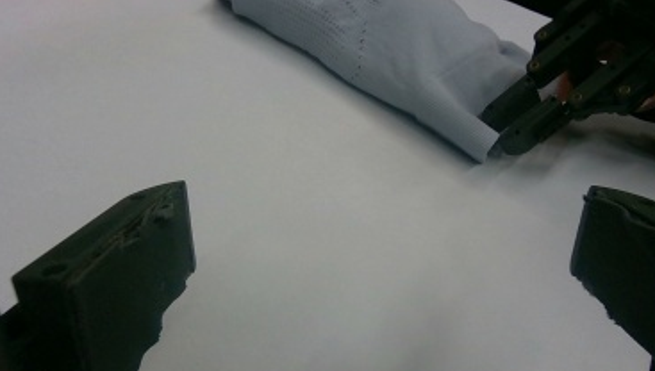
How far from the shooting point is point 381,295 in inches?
6.54

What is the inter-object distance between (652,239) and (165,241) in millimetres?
92

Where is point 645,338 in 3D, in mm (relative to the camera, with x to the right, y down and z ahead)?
(59, 28, 68)

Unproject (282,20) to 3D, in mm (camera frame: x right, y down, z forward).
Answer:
(-34, -128, 300)

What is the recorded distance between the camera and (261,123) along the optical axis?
9.38 inches

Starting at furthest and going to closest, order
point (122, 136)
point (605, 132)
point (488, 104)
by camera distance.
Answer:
point (605, 132) → point (488, 104) → point (122, 136)

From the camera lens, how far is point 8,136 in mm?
200

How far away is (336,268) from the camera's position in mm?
172

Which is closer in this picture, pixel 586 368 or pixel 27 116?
pixel 586 368

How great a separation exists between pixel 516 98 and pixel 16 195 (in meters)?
0.267

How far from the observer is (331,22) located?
28.0cm

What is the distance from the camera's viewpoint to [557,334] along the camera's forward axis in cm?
16.4

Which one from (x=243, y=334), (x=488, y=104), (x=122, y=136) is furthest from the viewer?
(x=488, y=104)

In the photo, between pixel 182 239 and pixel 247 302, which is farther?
pixel 247 302

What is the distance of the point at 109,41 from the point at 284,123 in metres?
0.146

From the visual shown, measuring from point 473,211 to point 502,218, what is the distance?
0.055 feet

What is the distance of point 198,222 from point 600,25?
0.816 feet

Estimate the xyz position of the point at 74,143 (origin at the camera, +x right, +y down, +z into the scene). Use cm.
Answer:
(-12.9, -2.2, 20.4)

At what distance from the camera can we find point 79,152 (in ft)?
0.654

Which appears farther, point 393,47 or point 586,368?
point 393,47

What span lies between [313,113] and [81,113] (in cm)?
13.2

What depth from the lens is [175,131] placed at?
0.222m

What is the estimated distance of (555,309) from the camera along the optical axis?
17.3 cm
